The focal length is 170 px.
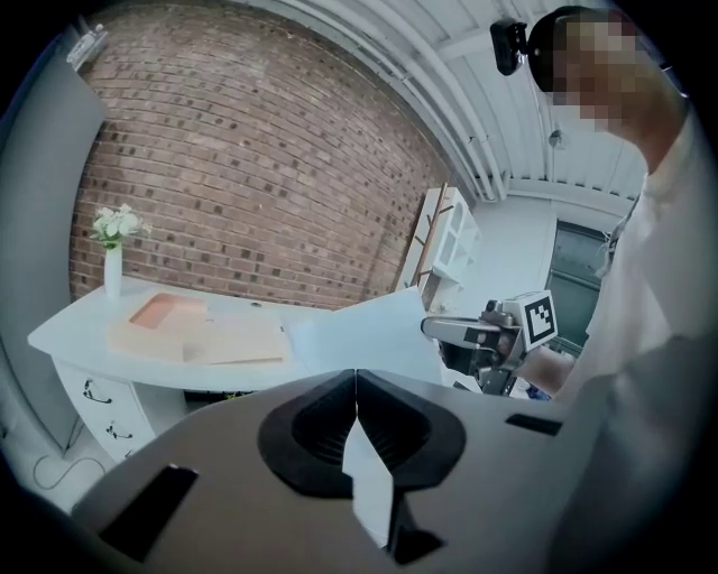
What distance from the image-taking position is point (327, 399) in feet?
0.24

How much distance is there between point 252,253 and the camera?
799mm

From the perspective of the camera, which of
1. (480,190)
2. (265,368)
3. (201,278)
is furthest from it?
(480,190)

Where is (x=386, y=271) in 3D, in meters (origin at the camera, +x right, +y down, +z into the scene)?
(0.256, -0.127, 1.394)

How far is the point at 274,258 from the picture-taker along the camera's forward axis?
870mm

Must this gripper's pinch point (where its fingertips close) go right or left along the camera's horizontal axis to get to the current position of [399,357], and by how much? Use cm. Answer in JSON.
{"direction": "right", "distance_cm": 5.4}

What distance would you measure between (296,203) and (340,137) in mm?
515

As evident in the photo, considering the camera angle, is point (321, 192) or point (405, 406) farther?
point (321, 192)

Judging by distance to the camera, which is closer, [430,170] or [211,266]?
[211,266]

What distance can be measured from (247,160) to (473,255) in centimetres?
219.3

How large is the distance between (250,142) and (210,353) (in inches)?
36.92

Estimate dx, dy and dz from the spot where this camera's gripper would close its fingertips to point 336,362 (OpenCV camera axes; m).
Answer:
(-0.034, 0.047, 0.102)

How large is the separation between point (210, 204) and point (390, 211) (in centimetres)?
115.9

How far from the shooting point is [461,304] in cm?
186.4

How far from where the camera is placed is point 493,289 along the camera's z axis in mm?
1668

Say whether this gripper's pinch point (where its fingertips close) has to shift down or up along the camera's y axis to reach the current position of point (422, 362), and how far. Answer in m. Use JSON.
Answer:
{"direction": "down", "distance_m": 0.058}

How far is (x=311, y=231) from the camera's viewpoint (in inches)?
37.14

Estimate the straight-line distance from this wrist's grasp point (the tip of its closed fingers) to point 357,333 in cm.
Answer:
11.5

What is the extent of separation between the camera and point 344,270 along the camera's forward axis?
1158 mm

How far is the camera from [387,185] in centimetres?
114.1

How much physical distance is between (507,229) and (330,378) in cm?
263.8

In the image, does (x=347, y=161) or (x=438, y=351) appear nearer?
(x=438, y=351)

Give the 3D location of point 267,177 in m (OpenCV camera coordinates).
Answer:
(-0.447, -0.557, 0.717)

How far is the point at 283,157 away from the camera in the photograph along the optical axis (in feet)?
2.36

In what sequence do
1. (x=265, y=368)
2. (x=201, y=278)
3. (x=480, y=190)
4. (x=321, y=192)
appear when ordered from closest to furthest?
(x=265, y=368), (x=201, y=278), (x=321, y=192), (x=480, y=190)

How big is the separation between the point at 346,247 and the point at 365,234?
6.92 inches

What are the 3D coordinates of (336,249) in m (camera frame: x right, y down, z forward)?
(-0.127, -0.243, 1.071)
